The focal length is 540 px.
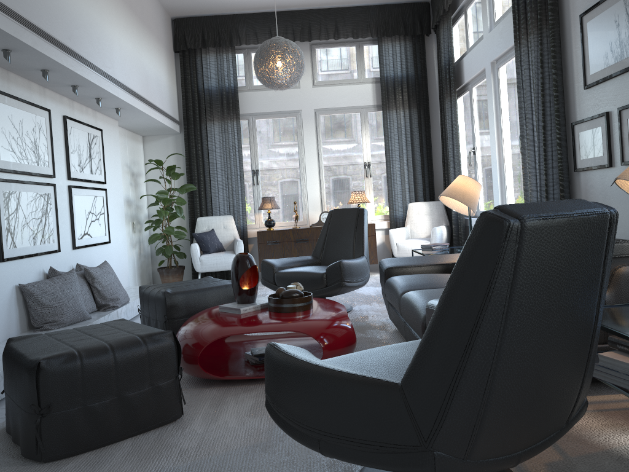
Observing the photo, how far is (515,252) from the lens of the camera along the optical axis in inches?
42.5

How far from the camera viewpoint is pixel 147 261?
674 centimetres

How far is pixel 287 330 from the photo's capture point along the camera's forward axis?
2602 mm

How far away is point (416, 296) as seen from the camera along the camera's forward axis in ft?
8.97

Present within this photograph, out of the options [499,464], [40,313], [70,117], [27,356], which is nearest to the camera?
[499,464]

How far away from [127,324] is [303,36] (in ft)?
16.6

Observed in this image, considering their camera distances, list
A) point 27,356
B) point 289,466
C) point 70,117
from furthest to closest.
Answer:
point 70,117, point 27,356, point 289,466

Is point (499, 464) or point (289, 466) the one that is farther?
point (289, 466)

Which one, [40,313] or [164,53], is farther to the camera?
[164,53]

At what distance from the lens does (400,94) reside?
679 cm

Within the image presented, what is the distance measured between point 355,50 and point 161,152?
109 inches

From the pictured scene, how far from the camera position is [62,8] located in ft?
11.9

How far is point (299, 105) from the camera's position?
271 inches

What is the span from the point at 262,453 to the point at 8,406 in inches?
42.0

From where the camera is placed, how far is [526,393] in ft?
3.94

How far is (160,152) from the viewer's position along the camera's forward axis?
22.5ft

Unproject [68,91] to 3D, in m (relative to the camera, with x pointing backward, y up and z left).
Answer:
(-4.29, 0.97, 1.94)

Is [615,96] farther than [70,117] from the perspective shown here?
No

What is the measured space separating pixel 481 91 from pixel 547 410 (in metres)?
4.79

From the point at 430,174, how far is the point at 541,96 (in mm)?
3031

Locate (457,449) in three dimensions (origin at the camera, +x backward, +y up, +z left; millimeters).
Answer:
(-1192, -515, -314)

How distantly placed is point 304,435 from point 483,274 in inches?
26.0

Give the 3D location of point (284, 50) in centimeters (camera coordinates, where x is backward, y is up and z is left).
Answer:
(-550, 166, 31)
